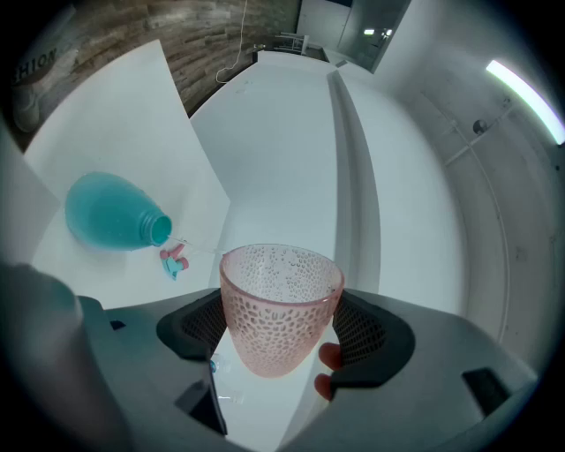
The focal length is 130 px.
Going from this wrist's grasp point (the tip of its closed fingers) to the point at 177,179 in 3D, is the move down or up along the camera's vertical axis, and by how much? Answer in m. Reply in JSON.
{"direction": "up", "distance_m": 0.150}

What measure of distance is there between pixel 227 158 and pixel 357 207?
2.790 ft

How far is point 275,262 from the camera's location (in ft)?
0.34

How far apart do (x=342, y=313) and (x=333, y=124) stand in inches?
54.33

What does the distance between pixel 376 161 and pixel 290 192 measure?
593 mm

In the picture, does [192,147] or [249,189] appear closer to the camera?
[192,147]

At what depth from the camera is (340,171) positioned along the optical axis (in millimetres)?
800

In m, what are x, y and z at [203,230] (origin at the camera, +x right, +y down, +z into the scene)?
(-0.252, 0.020, 0.404)

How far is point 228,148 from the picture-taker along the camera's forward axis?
2.518ft

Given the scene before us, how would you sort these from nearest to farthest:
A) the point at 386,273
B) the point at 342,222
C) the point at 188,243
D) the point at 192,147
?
the point at 192,147
the point at 188,243
the point at 386,273
the point at 342,222

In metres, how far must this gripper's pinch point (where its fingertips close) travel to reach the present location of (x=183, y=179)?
0.30

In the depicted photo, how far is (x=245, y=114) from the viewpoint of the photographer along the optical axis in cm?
90.1

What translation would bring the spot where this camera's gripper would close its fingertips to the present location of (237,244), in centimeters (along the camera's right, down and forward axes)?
(-19.1, 4.2, 49.9)

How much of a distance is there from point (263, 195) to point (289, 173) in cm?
21.1

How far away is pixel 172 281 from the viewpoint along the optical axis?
0.26 metres

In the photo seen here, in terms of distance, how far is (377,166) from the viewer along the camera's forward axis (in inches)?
26.47

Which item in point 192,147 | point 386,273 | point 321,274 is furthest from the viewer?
point 386,273

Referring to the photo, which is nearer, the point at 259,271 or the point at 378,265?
the point at 259,271

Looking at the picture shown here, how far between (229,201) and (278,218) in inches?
9.87

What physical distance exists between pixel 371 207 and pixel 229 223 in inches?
29.01

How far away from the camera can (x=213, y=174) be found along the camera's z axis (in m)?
0.39

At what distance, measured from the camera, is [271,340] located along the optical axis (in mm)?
58

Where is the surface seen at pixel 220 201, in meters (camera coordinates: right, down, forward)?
(-0.236, -0.091, 0.496)

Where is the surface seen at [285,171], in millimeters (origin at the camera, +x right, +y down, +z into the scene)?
(32, -312, 751)

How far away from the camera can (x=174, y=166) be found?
0.711 feet

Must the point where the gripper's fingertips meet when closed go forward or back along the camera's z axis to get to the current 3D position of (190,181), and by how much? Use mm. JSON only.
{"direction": "forward", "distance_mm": 177}

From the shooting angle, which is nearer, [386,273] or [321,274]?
[321,274]
